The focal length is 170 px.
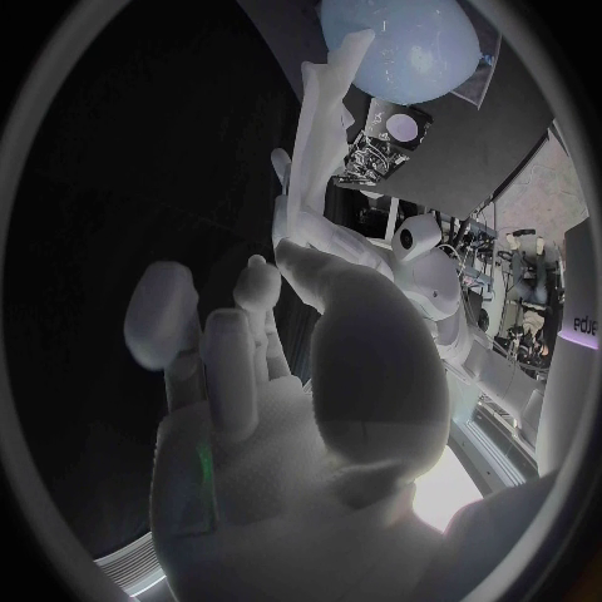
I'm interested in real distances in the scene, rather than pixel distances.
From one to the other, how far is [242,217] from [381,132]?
21.51 inches

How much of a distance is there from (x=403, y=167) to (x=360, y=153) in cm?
14.6

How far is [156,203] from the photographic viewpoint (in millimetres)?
336

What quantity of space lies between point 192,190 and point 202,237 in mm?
131

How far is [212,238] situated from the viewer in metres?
0.54

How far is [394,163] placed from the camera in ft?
1.37

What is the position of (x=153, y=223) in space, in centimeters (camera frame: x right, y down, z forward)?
(-39.0, -16.8, 34.6)

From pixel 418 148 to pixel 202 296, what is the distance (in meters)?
0.78

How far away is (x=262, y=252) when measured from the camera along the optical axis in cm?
80.1

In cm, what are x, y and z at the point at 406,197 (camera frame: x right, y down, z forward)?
(44.7, -33.3, 54.9)

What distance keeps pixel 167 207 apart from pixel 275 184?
0.53m

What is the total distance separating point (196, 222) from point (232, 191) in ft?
0.57

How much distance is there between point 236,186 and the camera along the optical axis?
56.1 cm

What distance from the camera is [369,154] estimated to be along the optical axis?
1.418ft

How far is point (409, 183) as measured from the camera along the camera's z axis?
471 millimetres

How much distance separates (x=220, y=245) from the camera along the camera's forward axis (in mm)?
573

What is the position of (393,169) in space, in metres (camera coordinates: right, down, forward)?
(0.325, -0.350, 0.448)

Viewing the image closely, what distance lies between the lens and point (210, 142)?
1.340 ft
